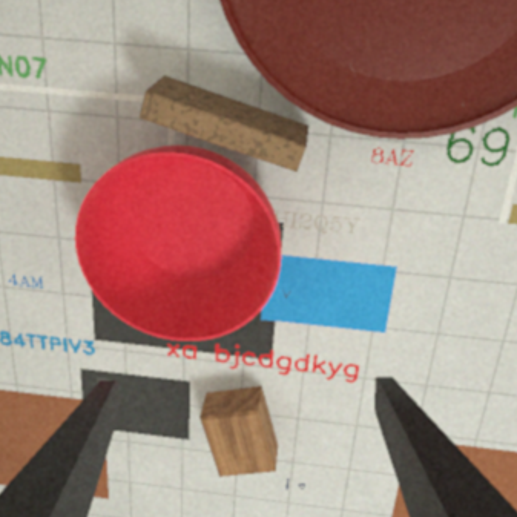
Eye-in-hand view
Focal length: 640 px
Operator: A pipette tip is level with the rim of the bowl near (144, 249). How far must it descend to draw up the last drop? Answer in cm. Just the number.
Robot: 3
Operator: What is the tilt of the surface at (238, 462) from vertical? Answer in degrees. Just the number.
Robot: 90
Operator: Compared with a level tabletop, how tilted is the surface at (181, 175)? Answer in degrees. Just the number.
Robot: 0
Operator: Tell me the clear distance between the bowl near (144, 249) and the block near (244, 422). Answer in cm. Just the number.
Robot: 6
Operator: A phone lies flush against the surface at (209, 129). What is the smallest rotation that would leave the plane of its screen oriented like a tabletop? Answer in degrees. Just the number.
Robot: 0
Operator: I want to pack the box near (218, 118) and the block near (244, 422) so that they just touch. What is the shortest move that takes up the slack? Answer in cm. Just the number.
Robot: 14
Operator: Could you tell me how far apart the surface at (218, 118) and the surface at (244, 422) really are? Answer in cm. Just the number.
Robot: 17
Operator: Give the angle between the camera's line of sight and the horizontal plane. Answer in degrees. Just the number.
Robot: 63
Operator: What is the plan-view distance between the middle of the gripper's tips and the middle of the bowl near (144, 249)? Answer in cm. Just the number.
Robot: 5
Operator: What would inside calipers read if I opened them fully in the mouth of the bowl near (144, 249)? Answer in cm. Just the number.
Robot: 9
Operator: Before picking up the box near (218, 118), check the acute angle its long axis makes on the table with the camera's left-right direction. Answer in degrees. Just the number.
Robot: 18
